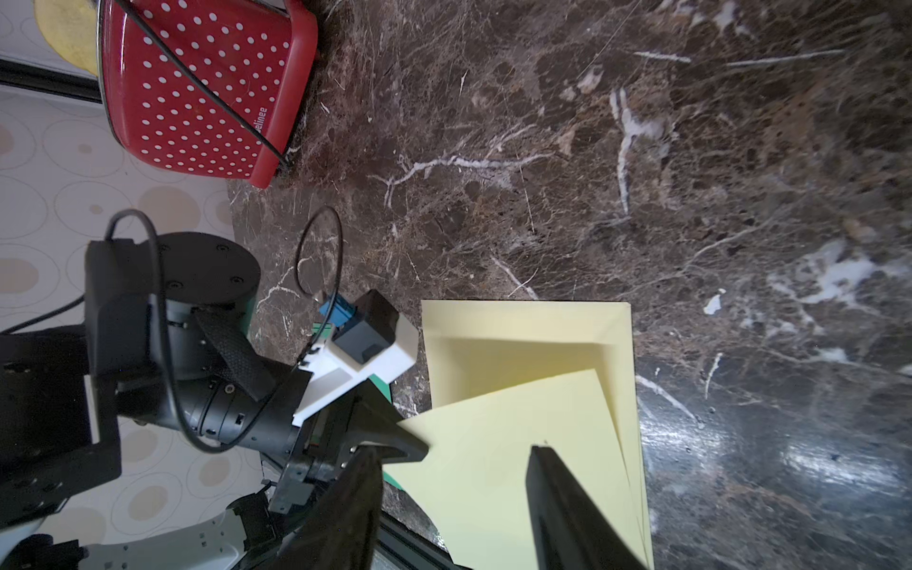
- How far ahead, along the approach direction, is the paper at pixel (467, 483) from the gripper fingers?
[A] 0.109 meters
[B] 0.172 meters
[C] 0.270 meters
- [A] 0.109 meters
